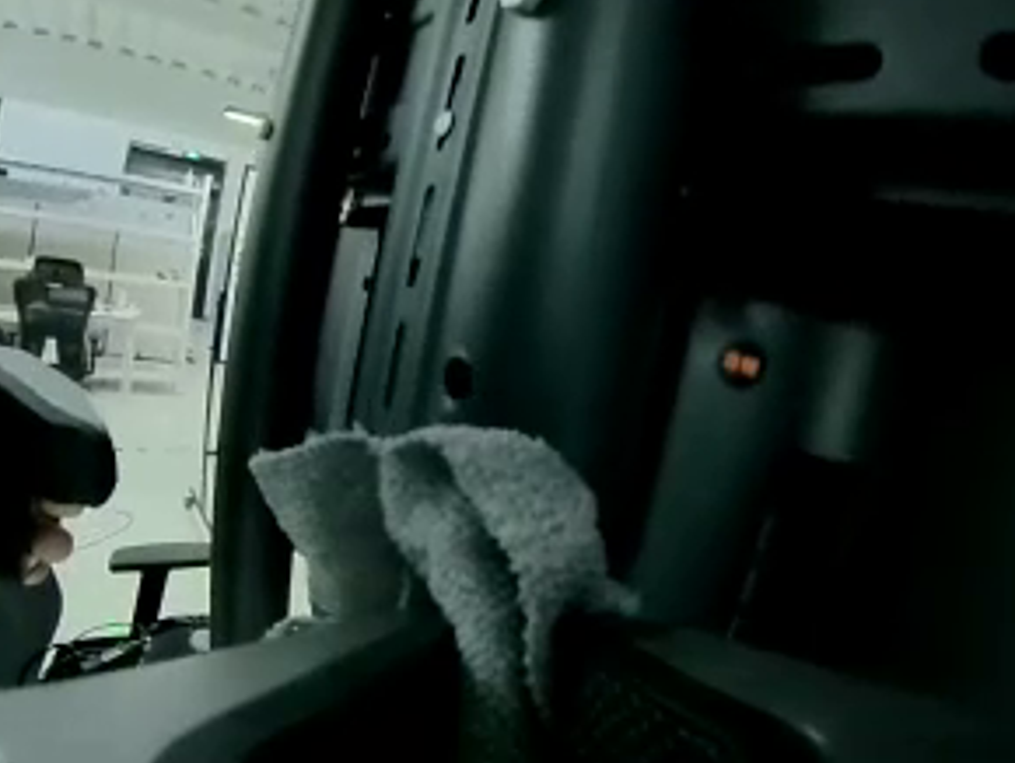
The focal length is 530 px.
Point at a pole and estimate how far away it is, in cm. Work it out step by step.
Location: (306, 257)
Opposite edges: (241, 275), (327, 290)
Size in the image = √((327 - 241)² + (290 - 275)²) = 87 px
Real size ≈ 4.7 cm
Depth = focal length · real size / size in the image = 530 · 4.7 / 87 = 28.6 cm
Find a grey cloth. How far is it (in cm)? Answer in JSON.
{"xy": [453, 533], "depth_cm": 10.1}
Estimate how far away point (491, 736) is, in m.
0.095
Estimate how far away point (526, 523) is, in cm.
9.8
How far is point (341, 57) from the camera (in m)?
0.259
